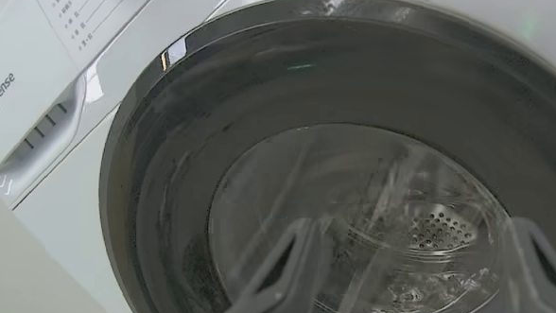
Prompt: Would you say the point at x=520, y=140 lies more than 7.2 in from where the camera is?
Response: yes

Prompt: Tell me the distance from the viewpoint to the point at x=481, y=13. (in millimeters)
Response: 305 mm

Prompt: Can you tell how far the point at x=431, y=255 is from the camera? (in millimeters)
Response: 438 mm

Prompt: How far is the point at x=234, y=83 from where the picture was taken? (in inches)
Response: 15.2 in

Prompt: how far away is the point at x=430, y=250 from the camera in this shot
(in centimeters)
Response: 43.7 cm

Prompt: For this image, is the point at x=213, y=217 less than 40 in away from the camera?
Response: yes

